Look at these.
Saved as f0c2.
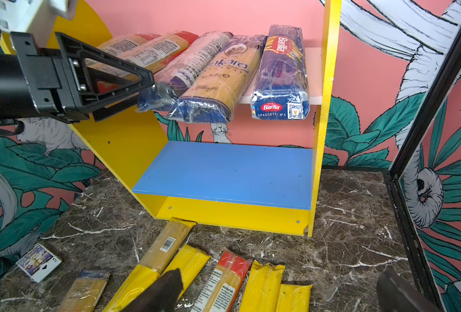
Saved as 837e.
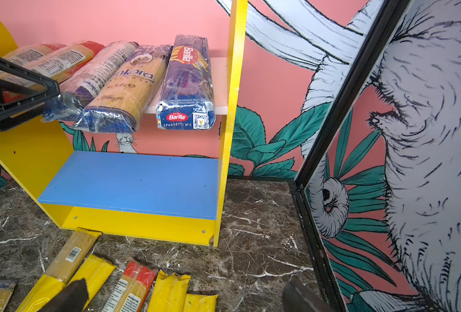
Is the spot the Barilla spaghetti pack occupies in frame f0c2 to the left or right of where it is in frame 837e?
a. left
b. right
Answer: b.
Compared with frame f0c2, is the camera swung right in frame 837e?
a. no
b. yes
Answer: b.
